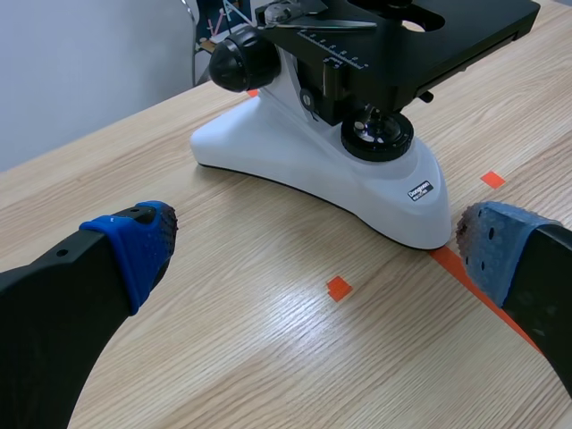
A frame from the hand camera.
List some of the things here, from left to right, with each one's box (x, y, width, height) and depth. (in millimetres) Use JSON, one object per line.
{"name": "white and black microscope", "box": [190, 0, 349, 249], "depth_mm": 209}
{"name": "orange tape piece", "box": [327, 276, 26, 26], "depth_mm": 317}
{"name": "orange tape piece", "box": [430, 247, 112, 107], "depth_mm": 326}
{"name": "orange tape piece", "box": [481, 172, 25, 17], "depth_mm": 379}

